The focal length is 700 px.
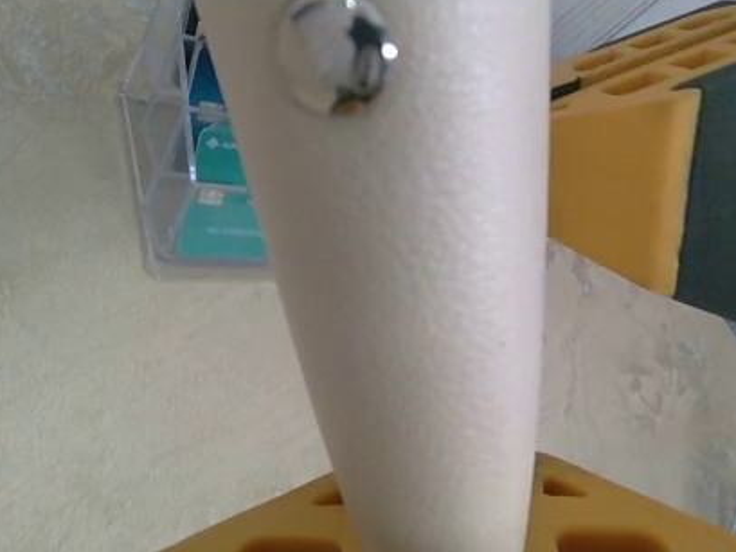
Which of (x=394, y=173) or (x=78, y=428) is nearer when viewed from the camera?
(x=394, y=173)

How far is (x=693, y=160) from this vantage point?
106 mm

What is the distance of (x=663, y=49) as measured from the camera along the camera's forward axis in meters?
0.131

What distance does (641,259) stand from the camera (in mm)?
114

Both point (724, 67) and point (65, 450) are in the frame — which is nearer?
point (724, 67)

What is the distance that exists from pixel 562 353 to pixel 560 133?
13.99 inches

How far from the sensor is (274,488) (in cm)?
29.4

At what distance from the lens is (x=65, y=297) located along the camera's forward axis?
278mm

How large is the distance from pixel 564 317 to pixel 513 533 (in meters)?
0.433

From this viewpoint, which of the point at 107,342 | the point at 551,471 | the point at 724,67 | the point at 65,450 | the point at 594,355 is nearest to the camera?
the point at 551,471

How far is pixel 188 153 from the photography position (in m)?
0.286

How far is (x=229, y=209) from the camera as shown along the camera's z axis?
30.4 cm

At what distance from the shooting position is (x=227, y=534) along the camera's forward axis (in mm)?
74

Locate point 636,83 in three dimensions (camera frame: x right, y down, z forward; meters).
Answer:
(0.049, -0.035, 0.121)

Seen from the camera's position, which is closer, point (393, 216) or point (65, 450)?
point (393, 216)

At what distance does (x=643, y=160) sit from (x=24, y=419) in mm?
225

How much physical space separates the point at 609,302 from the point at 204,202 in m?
0.337

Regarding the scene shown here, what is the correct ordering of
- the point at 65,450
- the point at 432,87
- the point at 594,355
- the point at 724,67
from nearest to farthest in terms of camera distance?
the point at 432,87 → the point at 724,67 → the point at 65,450 → the point at 594,355

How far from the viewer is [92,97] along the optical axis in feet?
1.067

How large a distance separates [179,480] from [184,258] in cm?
9.4

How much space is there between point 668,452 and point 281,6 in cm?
50.5

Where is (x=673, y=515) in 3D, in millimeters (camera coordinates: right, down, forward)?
(31, 25, 70)

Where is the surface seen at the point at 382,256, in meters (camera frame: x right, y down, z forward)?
(0.001, -0.001, 0.043)
